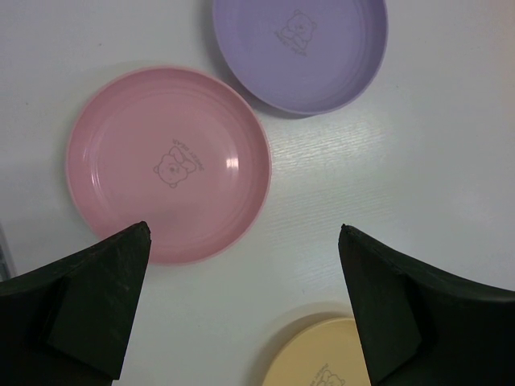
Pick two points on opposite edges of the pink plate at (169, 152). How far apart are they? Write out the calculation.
Actual span ~ 19.8 cm
Edge pixels: (77, 120), (261, 207)
Span in pixels = sqrt((261 - 77)**2 + (207 - 120)**2) = 204 px
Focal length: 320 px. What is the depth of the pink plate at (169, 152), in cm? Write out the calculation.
Distance from the camera = focal length * actual span / span in pixels = 320 * 19.8 / 204 = 31.1 cm
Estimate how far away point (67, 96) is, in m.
0.309
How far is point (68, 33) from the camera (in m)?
0.306
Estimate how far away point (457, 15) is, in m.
0.403
